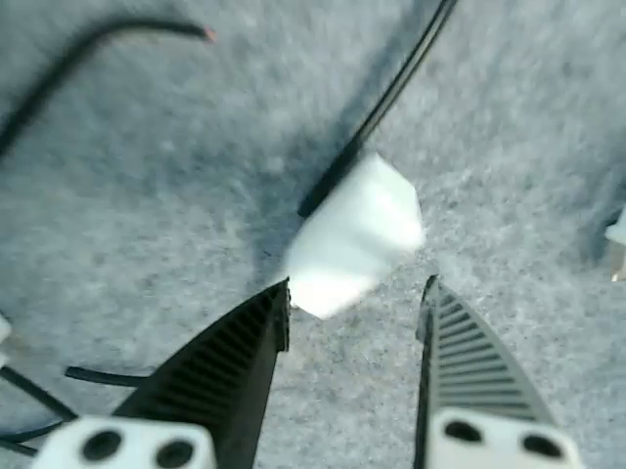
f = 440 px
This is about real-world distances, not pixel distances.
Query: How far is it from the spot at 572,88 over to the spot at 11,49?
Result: Around 18.5 cm
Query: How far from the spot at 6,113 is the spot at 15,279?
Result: Around 6.8 cm
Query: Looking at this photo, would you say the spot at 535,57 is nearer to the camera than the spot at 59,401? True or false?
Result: True
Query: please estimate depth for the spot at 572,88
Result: Around 14.8 cm
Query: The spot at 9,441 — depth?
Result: Around 22.3 cm
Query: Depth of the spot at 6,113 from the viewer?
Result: Around 15.2 cm
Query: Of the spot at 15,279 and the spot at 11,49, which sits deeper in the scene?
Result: The spot at 15,279
